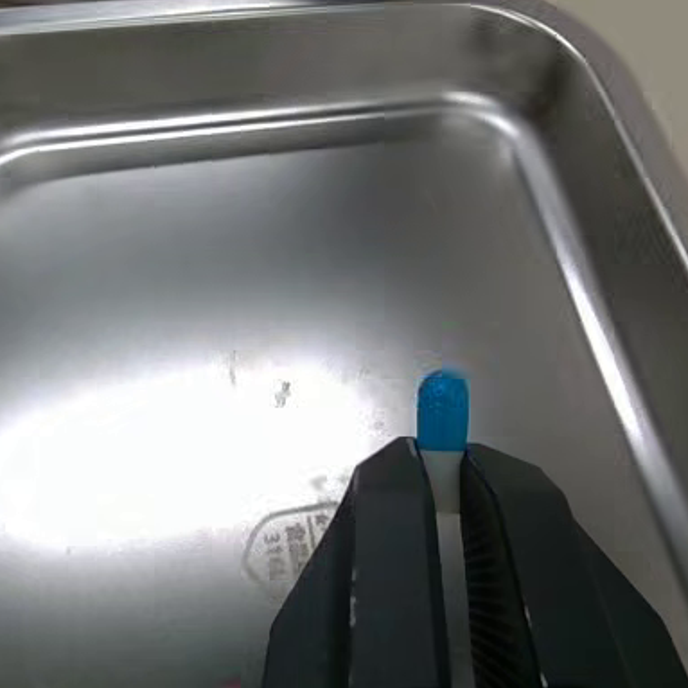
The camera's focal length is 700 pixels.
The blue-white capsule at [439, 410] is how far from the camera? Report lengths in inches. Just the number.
3.7
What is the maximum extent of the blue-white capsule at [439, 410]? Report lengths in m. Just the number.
0.021
